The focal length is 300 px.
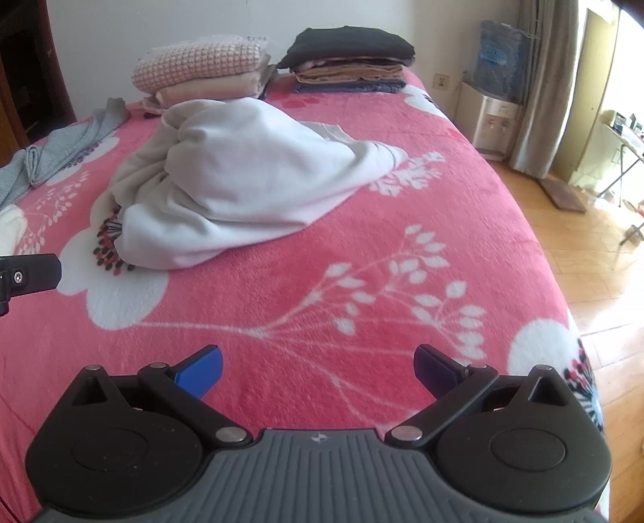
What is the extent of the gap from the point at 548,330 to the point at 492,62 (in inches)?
55.95

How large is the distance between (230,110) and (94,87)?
1849 millimetres

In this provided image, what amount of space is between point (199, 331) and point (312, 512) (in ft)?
0.70

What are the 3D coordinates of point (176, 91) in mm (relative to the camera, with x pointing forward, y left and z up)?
(485, 296, 380)

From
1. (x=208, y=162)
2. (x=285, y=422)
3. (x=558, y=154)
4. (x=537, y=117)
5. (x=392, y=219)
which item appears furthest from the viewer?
(x=558, y=154)

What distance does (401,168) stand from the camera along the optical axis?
0.34 m

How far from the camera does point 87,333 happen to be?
22.1 cm

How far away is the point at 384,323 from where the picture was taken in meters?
0.22

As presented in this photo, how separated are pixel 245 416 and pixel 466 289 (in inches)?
7.92

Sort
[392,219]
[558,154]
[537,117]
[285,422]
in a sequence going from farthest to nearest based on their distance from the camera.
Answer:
[558,154] > [537,117] > [392,219] > [285,422]

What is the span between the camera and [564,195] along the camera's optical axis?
1136 millimetres

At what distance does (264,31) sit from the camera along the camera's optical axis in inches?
42.44

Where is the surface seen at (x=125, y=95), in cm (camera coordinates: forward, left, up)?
(124.1, 112.5, 105.0)

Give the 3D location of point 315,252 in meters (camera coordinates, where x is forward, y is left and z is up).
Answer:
(0.269, 0.004, 0.021)

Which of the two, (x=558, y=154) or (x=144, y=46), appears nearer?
(x=144, y=46)

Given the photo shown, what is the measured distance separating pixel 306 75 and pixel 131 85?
141.9 cm

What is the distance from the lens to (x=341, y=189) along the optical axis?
0.904 feet

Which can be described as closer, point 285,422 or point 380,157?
point 285,422

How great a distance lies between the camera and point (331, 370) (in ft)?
0.67

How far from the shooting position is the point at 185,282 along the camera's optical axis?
257 millimetres

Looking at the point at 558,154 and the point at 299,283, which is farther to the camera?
the point at 558,154

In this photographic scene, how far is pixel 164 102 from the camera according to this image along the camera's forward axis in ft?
1.64

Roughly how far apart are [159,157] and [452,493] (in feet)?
1.19
